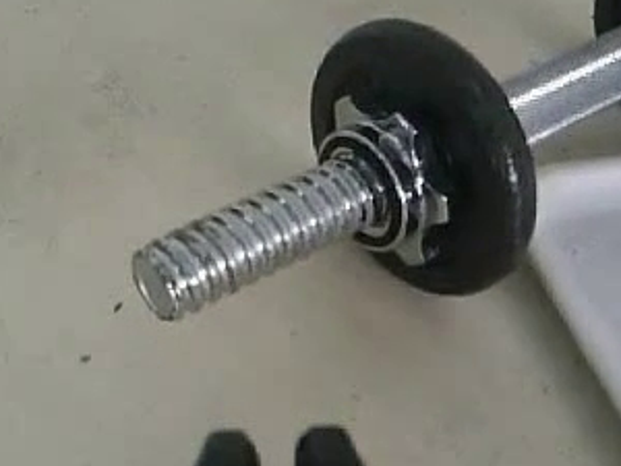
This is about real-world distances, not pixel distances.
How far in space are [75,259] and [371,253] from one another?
0.328ft

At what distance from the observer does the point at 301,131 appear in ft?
1.292

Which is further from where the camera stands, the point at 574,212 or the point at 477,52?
the point at 477,52

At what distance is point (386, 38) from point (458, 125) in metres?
0.036

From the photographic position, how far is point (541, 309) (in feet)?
1.131

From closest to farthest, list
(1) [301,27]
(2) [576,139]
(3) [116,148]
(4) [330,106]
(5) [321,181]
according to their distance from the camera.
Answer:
(5) [321,181], (4) [330,106], (3) [116,148], (2) [576,139], (1) [301,27]

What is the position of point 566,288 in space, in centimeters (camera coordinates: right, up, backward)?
(8.5, -1.9, -34.3)

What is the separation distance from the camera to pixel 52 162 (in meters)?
0.365

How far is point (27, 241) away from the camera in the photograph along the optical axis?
1.106 feet

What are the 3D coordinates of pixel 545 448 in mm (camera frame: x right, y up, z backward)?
(69, -64, -305)

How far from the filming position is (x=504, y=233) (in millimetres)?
296

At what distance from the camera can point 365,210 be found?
30.0 cm

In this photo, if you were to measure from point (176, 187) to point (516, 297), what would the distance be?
0.408 feet

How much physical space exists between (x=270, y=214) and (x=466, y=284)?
0.072m

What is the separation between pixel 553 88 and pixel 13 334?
0.193 metres

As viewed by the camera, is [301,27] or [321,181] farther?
[301,27]

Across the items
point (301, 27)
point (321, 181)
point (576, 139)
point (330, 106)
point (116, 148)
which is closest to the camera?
point (321, 181)

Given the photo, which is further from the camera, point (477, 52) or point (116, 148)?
point (477, 52)

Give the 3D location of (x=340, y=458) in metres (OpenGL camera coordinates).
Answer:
(0.003, -0.024, -0.111)

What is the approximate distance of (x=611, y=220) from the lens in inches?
14.90

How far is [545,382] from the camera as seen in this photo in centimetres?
32.3

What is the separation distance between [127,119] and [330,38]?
4.05 inches

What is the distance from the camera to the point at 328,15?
0.453 meters
